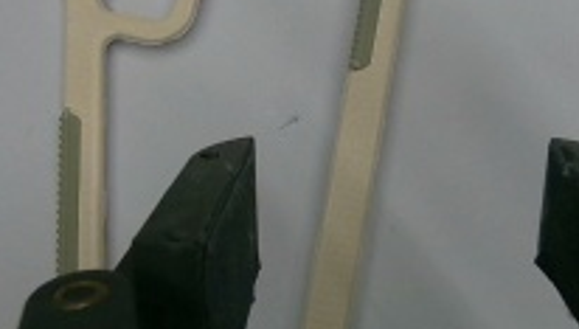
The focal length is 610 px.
- In this picture, how far from the camera is point (x=71, y=262)? Measure in centimeters.
- 17.0 cm
- Tell me the distance from the camera to point (x=313, y=327). Measure in centimeters.
- 16.8 cm
- Find any bar. Give the pixel, then the depth in centimeters. Not visible? Then just say "skip".
- (x=352, y=189), 17.4 cm
